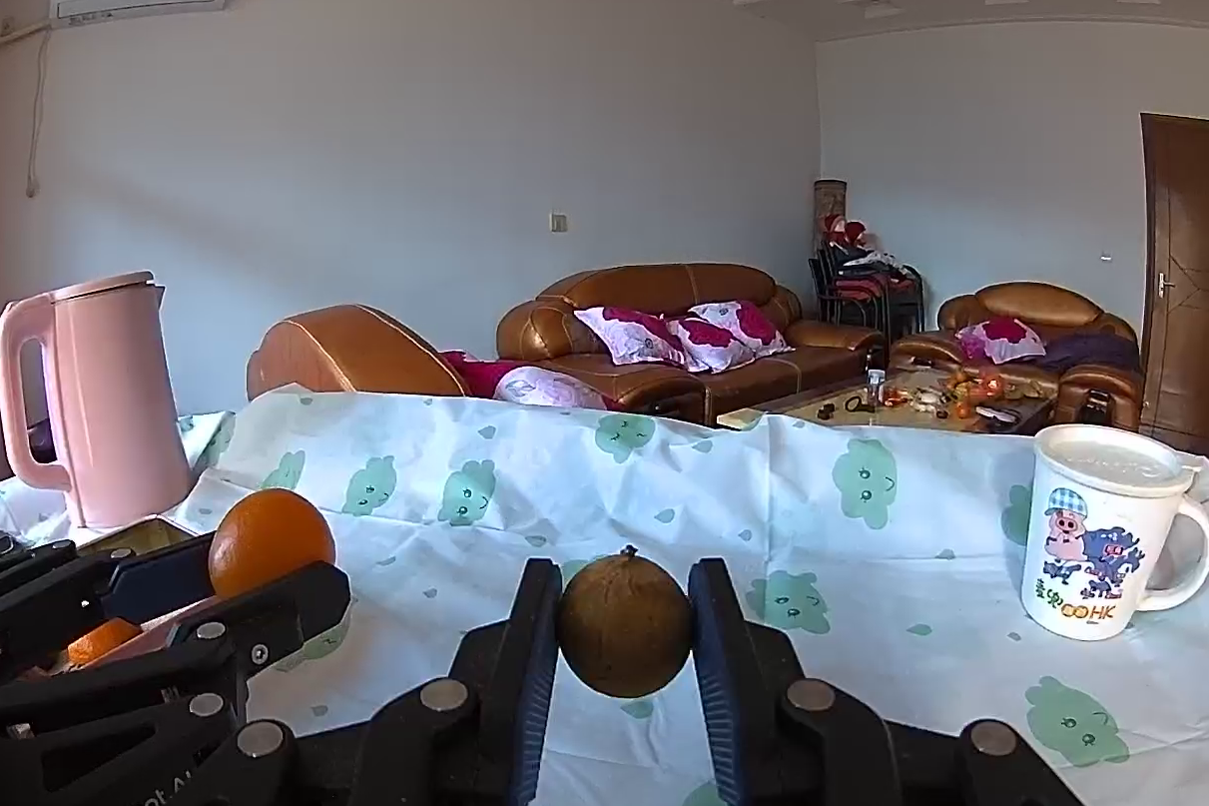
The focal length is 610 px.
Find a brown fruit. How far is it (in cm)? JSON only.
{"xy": [623, 622], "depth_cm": 10.4}
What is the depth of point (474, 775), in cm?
6.4
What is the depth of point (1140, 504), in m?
0.21
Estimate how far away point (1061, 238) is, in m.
3.21
